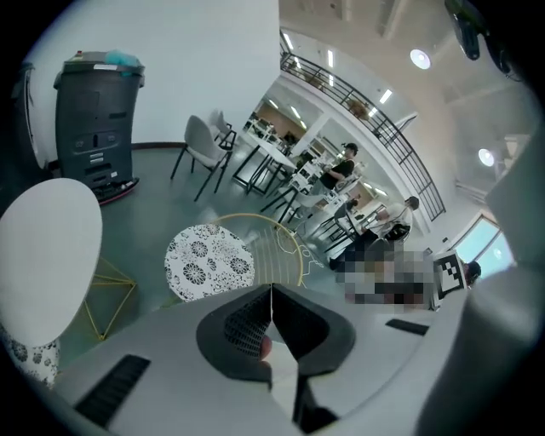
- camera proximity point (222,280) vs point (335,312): point (335,312)
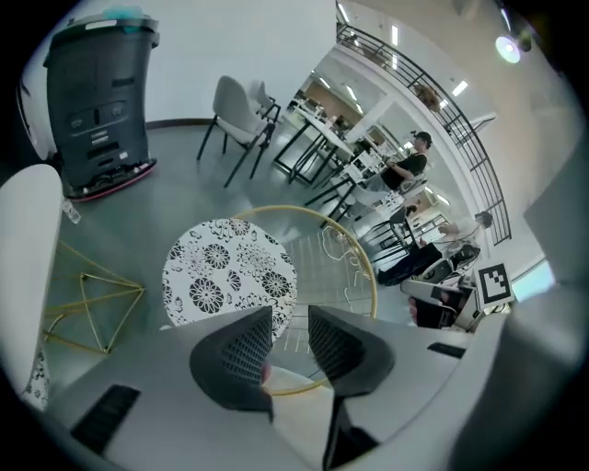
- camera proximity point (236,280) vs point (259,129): point (236,280)
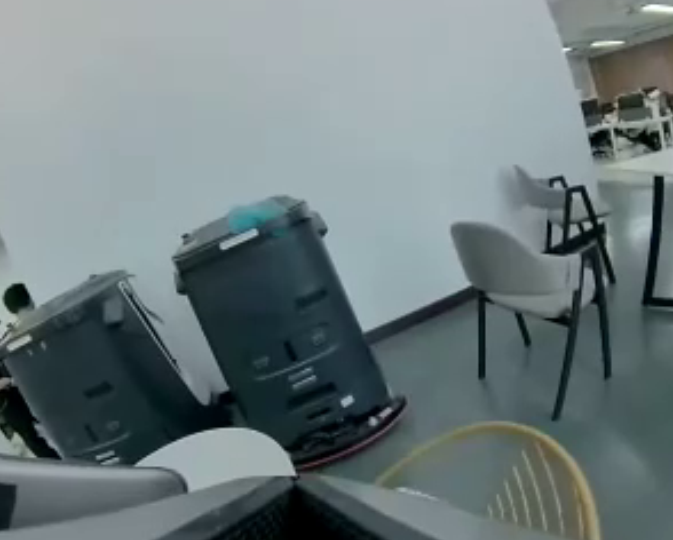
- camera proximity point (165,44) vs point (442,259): point (165,44)
